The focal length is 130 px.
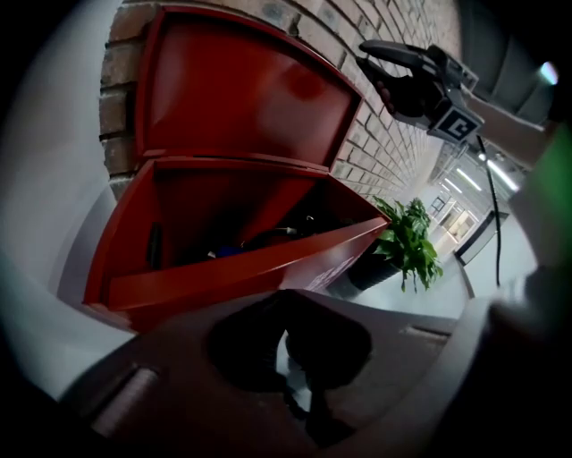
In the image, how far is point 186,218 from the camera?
19.5cm

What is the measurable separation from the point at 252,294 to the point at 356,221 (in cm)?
23.5

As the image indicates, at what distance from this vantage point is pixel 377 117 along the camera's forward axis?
0.30 metres

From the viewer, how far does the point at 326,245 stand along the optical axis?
100 millimetres

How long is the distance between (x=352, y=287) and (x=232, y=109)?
99.4 cm

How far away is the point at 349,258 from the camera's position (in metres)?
0.21

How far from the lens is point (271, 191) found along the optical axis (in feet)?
0.84

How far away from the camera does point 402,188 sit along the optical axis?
130.3cm

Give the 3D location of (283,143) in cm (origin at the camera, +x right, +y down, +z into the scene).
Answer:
(-0.2, -14.1, 20.9)

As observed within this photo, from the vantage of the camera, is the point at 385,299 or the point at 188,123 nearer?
the point at 188,123

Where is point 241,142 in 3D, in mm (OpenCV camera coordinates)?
(-63, -122, 174)

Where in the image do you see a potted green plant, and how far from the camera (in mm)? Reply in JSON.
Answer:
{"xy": [407, 242], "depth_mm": 516}

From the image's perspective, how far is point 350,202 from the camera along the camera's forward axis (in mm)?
256

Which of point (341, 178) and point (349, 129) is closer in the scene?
point (349, 129)

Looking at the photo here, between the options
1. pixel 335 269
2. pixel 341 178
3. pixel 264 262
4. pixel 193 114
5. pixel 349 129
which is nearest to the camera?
pixel 264 262

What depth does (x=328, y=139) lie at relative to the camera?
0.25 m

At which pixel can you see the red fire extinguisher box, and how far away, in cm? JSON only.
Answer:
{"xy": [224, 280], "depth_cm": 5.6}

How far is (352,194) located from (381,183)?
68.5 centimetres

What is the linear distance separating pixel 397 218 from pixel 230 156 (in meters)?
0.77
